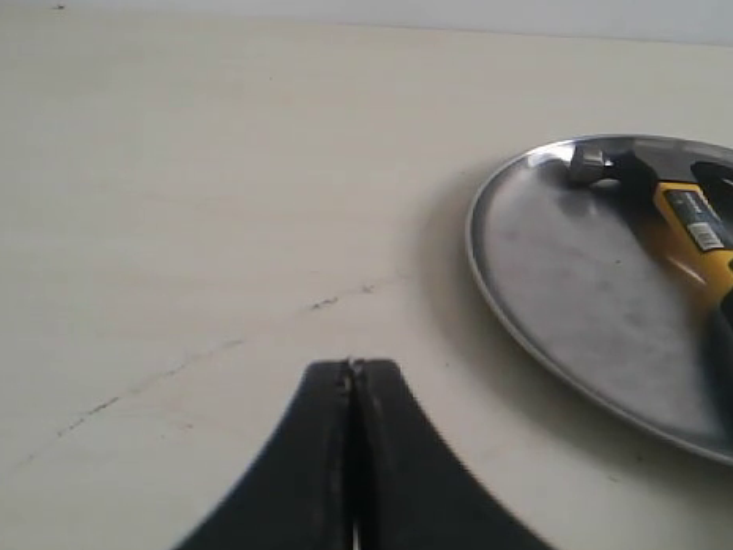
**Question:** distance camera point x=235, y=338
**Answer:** 36.4 centimeters

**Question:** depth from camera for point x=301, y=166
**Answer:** 48.6 centimeters

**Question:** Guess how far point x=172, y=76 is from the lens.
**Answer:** 56.9 centimeters

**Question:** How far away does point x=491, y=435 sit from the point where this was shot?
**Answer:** 33.3 centimeters

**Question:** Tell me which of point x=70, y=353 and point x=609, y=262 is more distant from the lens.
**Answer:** point x=609, y=262

